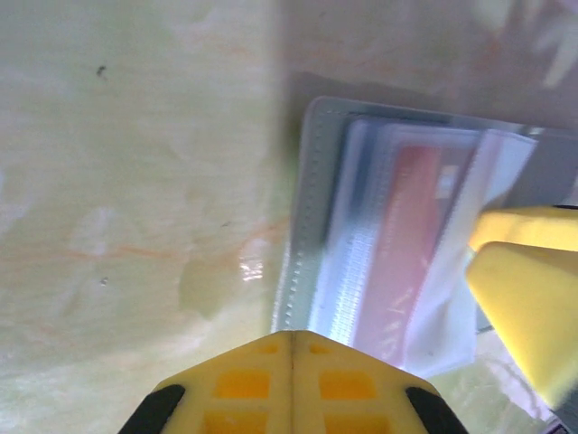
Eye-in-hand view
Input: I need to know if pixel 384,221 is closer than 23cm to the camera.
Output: yes
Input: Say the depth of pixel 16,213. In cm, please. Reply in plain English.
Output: The distance between the lens and pixel 16,213 is 6.9cm.
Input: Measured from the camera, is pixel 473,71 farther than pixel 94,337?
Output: yes
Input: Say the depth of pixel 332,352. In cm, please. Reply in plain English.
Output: The distance from the camera to pixel 332,352 is 7.8cm.
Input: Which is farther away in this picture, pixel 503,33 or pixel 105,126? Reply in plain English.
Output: Of pixel 503,33 and pixel 105,126, the one farther from the camera is pixel 503,33.
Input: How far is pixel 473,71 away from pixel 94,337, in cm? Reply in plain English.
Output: In the real scene, pixel 473,71 and pixel 94,337 are separated by 13.8cm, point to point.
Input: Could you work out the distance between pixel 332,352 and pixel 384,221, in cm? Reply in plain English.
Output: Straight-line distance, pixel 332,352 to pixel 384,221: 4.6cm.
